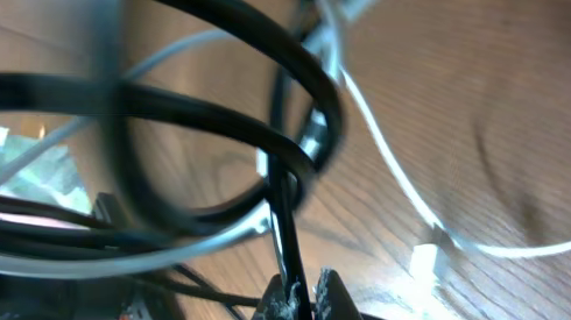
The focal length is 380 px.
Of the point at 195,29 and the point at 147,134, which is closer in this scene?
the point at 195,29

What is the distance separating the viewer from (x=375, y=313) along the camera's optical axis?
23.9 centimetres

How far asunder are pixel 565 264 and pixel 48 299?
1.455 feet

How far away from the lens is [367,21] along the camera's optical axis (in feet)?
0.952

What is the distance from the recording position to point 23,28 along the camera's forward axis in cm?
75.4

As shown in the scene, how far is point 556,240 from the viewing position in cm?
17.7

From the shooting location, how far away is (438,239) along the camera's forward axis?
0.720 feet

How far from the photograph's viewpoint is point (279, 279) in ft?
0.289

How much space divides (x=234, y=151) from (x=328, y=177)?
0.129 meters

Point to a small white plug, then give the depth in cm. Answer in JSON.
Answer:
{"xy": [428, 260], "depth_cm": 22.1}

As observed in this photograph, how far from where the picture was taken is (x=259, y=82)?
1.237 feet

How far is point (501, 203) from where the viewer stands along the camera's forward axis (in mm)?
199

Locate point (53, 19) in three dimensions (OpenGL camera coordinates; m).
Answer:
(-0.457, 0.277, -0.764)

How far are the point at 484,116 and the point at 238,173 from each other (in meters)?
0.230

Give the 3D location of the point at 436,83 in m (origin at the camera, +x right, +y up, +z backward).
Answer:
(0.096, 0.049, -0.239)

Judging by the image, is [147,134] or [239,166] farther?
[147,134]

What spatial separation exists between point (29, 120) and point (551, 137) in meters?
0.953

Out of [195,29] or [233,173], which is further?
[195,29]
